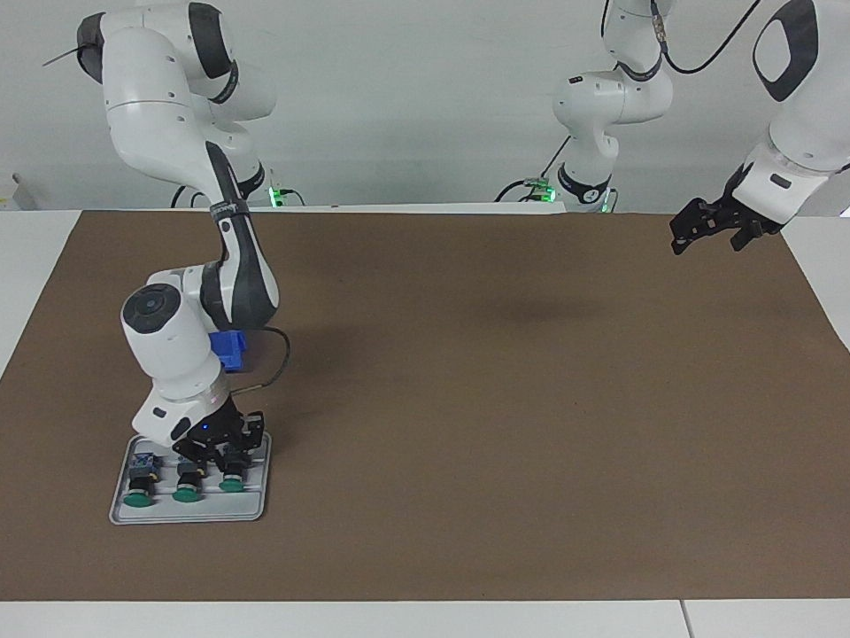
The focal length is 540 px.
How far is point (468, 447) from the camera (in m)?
0.924
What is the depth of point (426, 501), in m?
0.870
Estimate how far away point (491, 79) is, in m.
1.654
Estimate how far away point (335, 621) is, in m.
0.768
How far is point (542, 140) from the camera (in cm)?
184.4
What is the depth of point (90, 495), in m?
0.864
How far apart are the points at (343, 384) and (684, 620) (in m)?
0.636
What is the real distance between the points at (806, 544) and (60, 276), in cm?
142.4
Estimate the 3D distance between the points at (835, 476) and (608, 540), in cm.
41.5
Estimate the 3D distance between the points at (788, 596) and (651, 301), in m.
0.542
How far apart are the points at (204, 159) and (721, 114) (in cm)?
172.8
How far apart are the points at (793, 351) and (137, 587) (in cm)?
120.8
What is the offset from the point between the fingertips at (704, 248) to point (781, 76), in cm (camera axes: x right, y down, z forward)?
-4.0, -15.1, -22.2
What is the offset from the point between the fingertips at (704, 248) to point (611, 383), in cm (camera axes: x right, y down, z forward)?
-6.0, 22.0, 20.4
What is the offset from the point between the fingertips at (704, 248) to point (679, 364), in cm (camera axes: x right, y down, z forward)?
7.8, 18.8, 22.9
